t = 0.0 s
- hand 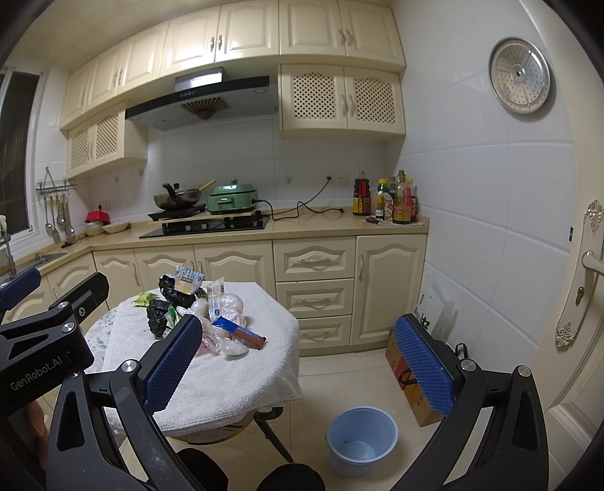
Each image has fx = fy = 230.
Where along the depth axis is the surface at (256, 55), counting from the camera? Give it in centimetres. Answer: About 90.9 centimetres
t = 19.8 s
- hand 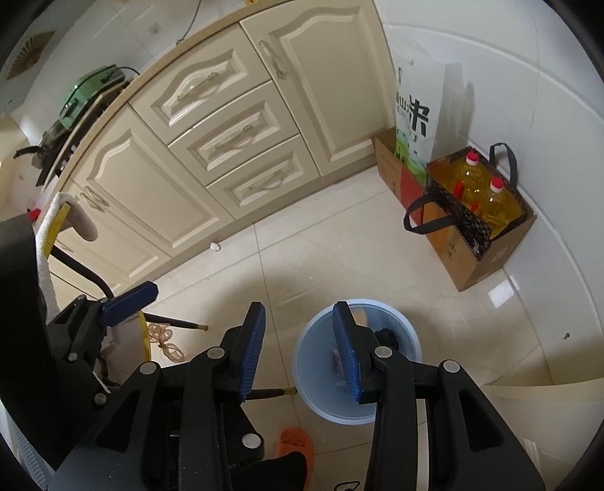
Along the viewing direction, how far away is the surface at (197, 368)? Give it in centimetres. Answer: About 6.7 centimetres
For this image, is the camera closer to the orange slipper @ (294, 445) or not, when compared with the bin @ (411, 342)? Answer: No
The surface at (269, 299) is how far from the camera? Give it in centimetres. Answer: About 79.4 centimetres
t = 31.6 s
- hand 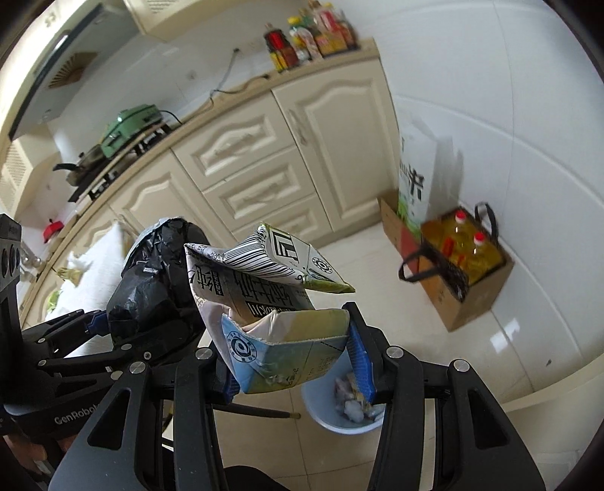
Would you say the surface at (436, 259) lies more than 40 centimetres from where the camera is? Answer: Yes
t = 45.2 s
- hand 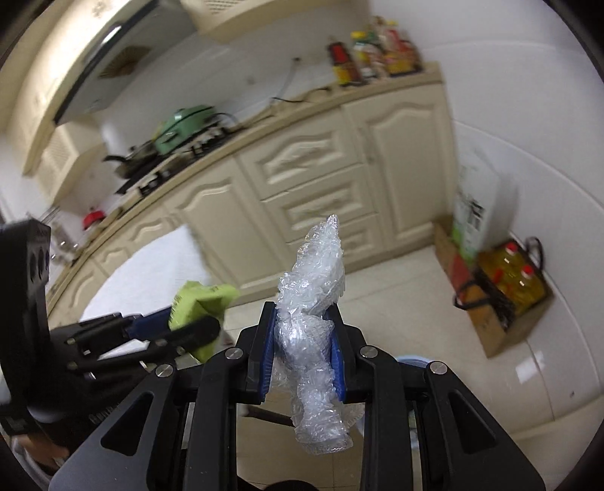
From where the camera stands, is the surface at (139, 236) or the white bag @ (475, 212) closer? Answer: The white bag @ (475, 212)
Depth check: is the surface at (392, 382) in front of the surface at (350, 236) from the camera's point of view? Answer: Yes
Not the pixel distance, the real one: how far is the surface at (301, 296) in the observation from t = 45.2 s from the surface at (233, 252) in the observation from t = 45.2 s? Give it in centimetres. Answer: About 93.1 centimetres
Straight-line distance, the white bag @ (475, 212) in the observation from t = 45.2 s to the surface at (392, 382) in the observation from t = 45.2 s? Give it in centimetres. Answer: About 70.1 centimetres
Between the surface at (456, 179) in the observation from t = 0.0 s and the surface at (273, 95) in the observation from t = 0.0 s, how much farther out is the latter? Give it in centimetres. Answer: About 28.4 centimetres
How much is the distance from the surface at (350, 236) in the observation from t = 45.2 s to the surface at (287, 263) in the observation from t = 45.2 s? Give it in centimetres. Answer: About 30.4 centimetres
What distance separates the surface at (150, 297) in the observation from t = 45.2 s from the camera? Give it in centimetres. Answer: About 29.0 centimetres
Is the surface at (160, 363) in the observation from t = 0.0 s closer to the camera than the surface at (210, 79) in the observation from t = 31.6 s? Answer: Yes
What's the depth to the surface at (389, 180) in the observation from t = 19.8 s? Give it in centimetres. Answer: About 79.3 centimetres
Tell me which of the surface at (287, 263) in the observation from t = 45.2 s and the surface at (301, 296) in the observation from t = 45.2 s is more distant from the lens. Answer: The surface at (287, 263) in the observation from t = 45.2 s
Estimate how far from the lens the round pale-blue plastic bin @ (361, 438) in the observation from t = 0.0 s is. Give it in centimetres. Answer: About 67.6 centimetres
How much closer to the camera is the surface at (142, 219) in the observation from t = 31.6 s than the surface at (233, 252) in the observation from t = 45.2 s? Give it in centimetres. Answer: 19.0 centimetres
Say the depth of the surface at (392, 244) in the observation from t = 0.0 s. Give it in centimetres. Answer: About 108.1 centimetres
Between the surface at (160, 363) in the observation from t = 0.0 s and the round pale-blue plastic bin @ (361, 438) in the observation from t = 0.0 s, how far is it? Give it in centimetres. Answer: About 99.2 centimetres
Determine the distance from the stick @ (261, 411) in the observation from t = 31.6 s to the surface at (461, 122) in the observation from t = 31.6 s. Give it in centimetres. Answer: About 91.3 centimetres
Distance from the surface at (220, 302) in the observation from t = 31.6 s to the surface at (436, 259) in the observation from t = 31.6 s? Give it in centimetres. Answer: About 59.3 centimetres
